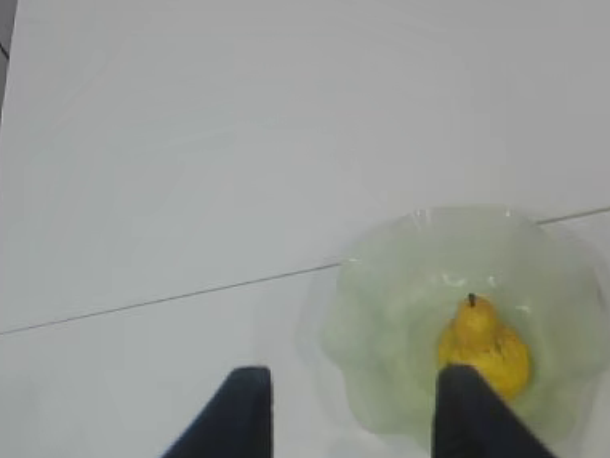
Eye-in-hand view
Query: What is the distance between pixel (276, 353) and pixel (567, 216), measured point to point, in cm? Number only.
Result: 28.5
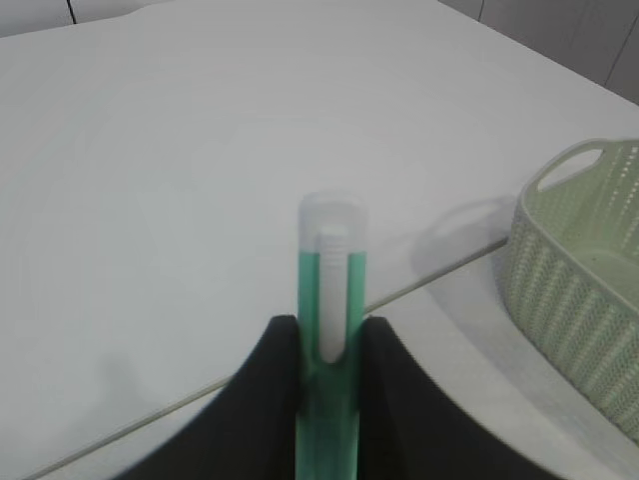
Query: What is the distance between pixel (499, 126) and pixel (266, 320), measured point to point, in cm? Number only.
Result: 33.7
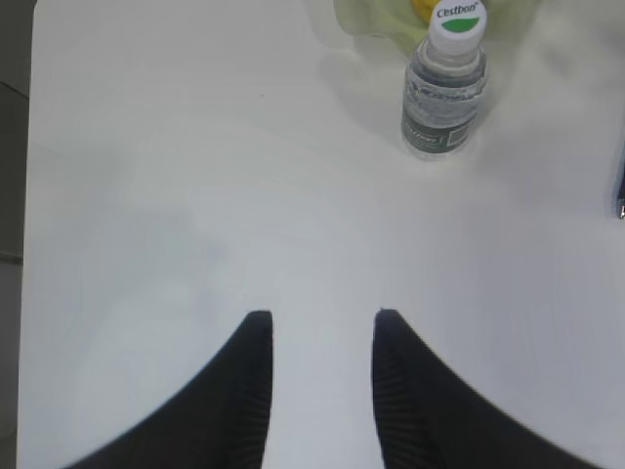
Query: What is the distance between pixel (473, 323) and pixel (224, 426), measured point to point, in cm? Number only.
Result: 37.0
